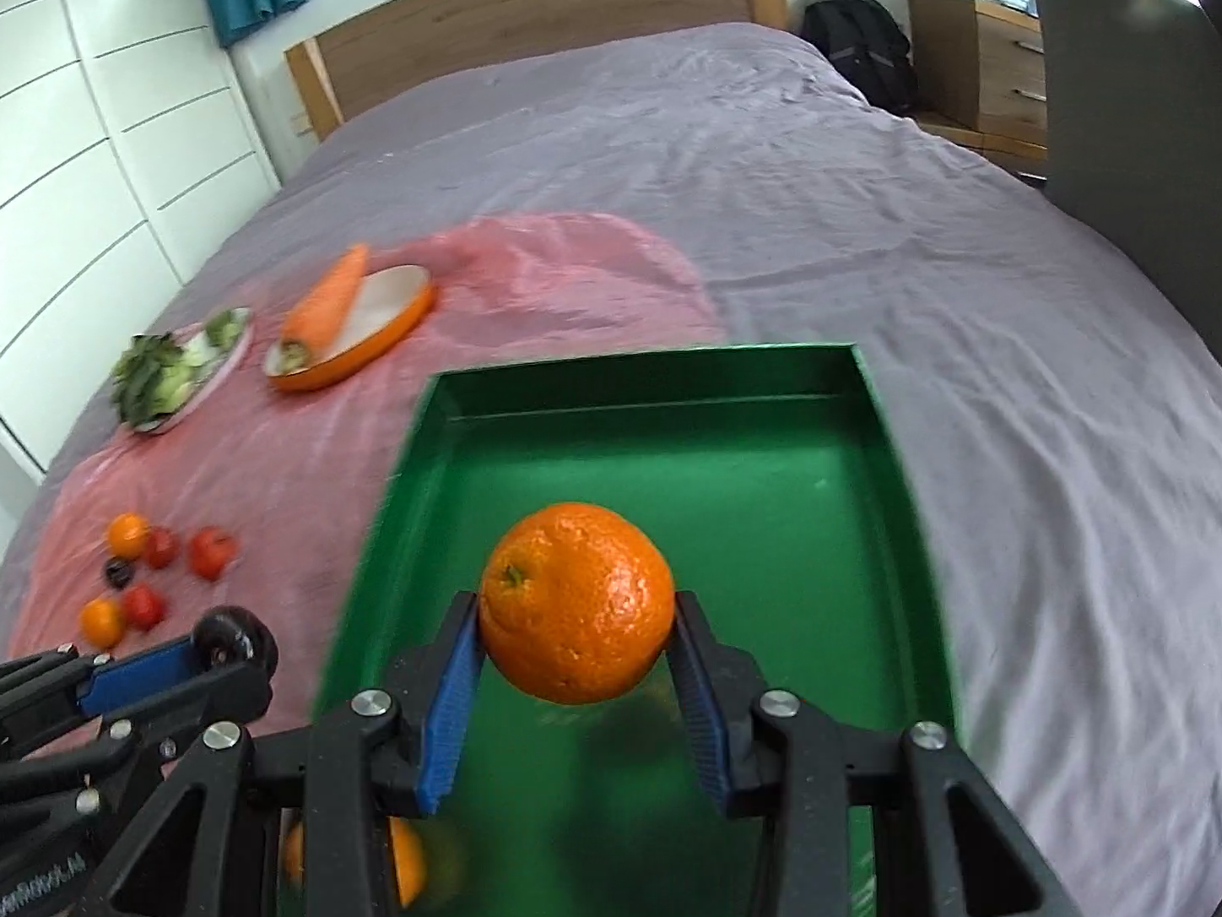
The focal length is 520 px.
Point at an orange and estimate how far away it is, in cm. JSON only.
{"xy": [577, 587], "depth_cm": 9.8}
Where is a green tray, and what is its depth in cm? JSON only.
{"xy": [586, 869], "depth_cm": 13.3}
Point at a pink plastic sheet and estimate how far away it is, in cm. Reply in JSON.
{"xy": [291, 472], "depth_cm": 28.9}
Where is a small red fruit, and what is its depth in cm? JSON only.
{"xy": [211, 549], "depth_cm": 24.5}
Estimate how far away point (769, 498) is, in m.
0.211
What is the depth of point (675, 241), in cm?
38.5
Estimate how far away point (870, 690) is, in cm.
15.0
